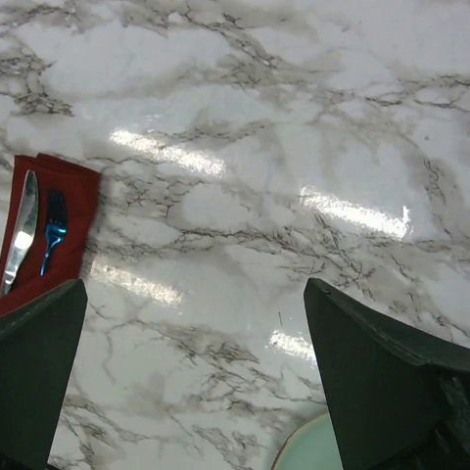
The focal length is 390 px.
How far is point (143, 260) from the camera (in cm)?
38.8
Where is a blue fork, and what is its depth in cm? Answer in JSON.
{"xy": [55, 232], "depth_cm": 38.1}
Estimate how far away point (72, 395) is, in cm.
41.6
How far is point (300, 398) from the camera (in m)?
0.369
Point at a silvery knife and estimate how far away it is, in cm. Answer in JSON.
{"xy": [24, 229], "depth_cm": 38.7}
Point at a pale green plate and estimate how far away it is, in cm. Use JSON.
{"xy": [309, 449], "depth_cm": 35.6}
